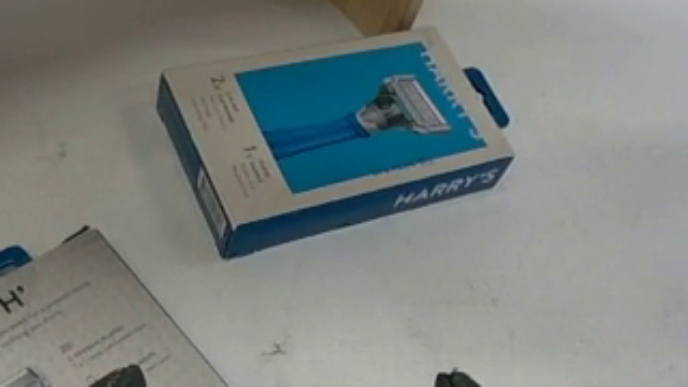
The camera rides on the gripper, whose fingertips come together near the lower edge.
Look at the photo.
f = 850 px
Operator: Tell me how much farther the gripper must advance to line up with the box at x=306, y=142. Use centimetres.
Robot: 28.9
